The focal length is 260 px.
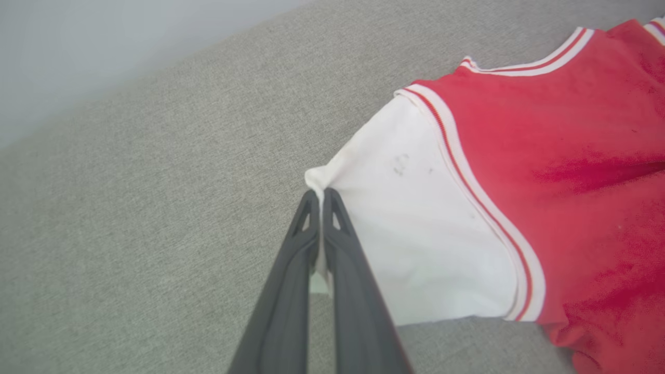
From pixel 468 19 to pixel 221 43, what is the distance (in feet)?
0.845

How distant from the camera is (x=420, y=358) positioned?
0.151 meters

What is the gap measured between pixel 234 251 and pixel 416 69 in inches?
8.33

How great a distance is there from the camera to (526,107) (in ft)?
0.643

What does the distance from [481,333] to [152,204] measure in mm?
249

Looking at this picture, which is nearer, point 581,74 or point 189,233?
point 189,233

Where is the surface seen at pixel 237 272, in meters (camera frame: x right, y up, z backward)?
(-0.064, -0.064, -0.172)

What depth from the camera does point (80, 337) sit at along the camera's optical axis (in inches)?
6.43

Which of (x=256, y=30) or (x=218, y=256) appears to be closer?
(x=218, y=256)

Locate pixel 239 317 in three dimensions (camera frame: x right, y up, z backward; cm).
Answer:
(-6.0, -9.0, -16.2)

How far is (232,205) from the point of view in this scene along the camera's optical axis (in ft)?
0.620

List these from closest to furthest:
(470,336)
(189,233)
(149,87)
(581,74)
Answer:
(470,336) < (189,233) < (581,74) < (149,87)

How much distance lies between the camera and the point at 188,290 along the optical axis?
0.170 m

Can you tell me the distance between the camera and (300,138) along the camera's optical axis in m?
0.206

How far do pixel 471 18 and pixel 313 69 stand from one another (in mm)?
167

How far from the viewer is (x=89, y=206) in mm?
200

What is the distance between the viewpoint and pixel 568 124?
0.613 feet

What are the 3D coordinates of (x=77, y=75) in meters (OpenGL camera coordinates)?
(-0.363, 0.148, -0.342)

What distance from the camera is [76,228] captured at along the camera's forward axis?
19.4 cm

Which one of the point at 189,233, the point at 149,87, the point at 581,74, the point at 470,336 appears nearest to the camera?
the point at 470,336

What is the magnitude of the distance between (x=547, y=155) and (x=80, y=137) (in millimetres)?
403

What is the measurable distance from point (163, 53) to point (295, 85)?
0.290 metres
